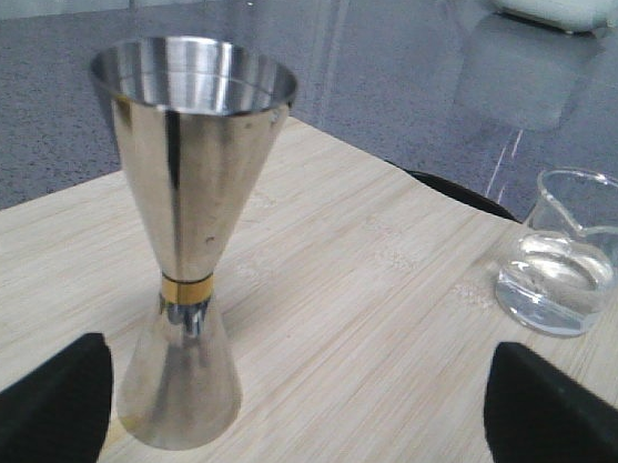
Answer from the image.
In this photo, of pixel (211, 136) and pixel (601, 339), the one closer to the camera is pixel (211, 136).
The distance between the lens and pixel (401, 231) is 294 millimeters.
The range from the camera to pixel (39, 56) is 469 millimeters.
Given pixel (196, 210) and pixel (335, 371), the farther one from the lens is pixel (335, 371).
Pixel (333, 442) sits 184 millimeters from the camera.
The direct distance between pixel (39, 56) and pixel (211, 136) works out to 436 millimeters.
